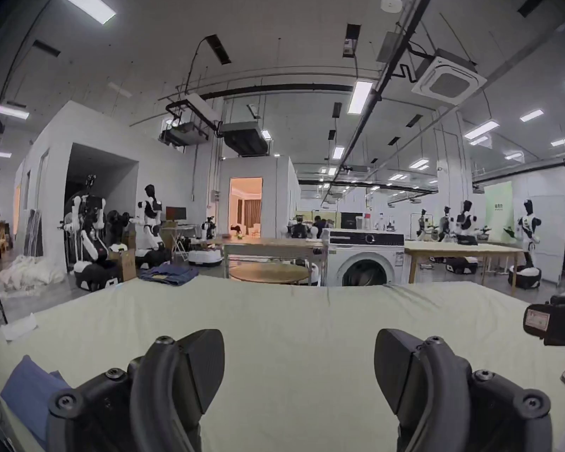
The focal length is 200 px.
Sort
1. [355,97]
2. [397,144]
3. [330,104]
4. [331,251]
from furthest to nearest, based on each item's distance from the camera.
1. [397,144]
2. [330,104]
3. [355,97]
4. [331,251]

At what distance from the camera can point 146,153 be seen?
13.927ft

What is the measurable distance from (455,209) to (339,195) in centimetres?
456.5

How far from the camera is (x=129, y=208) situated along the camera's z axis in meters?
4.01

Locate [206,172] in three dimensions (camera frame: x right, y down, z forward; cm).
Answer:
(-238.0, -169.3, 594.1)

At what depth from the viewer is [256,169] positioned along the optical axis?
6.53 metres

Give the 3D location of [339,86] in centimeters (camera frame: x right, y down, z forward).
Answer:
(108.6, -285.5, 336.9)

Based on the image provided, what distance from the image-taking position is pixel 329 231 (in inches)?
54.42

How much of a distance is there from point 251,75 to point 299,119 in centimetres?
371.4

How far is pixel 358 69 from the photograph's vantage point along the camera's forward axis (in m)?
3.36

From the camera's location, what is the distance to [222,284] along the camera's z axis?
37.34 inches

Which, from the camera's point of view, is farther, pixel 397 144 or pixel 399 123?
pixel 397 144

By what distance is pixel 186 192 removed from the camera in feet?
19.45

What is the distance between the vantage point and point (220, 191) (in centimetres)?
662.7

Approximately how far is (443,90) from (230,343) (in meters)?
4.24

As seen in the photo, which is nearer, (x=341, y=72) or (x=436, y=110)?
(x=341, y=72)

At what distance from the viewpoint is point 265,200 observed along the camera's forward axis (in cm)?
648.0

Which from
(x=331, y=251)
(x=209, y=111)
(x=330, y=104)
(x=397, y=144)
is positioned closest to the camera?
(x=331, y=251)

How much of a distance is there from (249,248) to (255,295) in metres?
0.80

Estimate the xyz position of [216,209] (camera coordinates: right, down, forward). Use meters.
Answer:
(-2.195, -0.571, 6.463)

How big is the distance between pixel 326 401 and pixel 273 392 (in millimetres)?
96

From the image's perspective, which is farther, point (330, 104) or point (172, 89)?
point (330, 104)

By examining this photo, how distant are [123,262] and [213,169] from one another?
4519 mm
